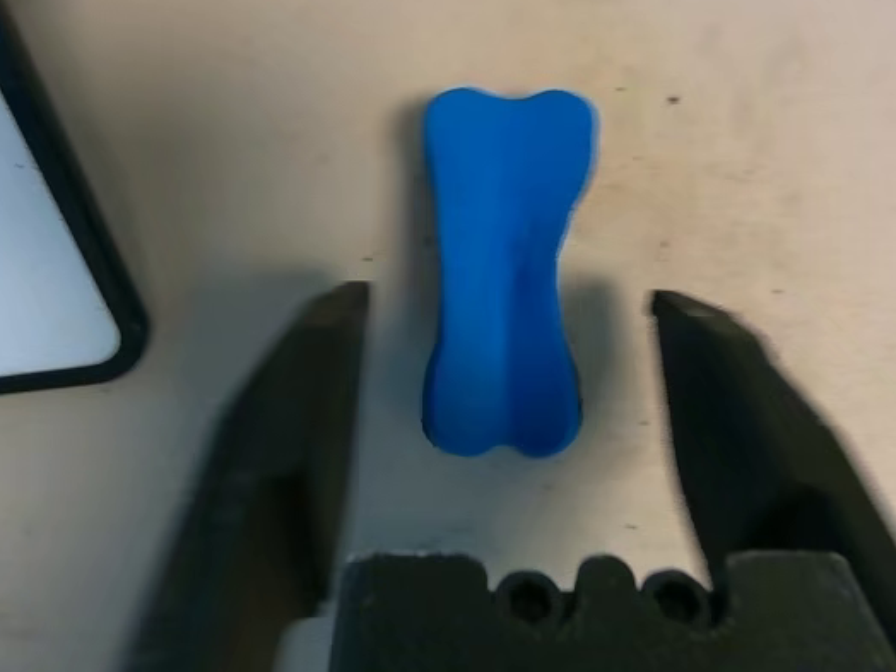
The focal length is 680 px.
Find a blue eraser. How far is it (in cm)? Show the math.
Location: (503, 271)
Endpoints: (499, 446), (511, 98)
Size in pixels = sqrt((511 - 499)^2 + (446 - 98)^2) = 348 px
Physical size ≈ 6.7 cm
Distance = focal length * physical size / size in pixels = 680 * 6.7 / 348 = 13.1 cm
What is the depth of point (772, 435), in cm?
8.1
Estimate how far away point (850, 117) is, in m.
0.138
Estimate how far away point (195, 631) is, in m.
0.057
